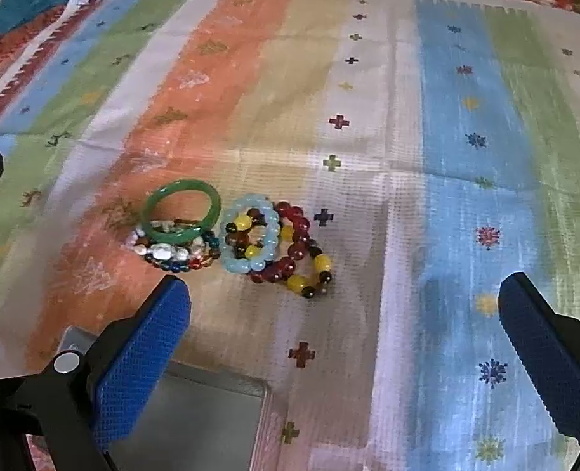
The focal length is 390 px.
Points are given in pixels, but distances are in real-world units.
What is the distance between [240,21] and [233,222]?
35.2cm

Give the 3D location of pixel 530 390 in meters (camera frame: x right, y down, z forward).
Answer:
(0.166, 0.121, 0.228)

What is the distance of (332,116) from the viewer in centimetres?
38.2

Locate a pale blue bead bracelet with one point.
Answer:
(252, 243)

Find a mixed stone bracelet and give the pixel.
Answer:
(173, 251)

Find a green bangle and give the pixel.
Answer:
(181,213)

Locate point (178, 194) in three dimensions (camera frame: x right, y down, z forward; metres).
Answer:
(-0.105, -0.036, 0.356)

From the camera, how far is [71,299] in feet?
0.980

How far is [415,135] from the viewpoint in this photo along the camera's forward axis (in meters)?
0.358

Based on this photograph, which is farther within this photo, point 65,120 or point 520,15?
point 520,15

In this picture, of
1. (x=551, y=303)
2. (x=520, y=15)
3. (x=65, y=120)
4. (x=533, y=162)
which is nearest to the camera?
(x=551, y=303)

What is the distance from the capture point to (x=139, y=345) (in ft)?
0.297

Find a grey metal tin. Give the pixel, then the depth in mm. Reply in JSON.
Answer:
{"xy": [200, 444], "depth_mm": 187}

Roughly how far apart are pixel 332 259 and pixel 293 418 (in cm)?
12.6

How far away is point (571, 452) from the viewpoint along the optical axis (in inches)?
7.70

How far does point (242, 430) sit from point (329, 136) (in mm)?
277

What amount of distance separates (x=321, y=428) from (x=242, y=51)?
0.437 m

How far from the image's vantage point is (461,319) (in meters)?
0.268

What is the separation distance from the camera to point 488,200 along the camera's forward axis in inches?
12.36

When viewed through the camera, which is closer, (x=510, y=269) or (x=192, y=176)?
(x=510, y=269)

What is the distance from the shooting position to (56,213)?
352 millimetres
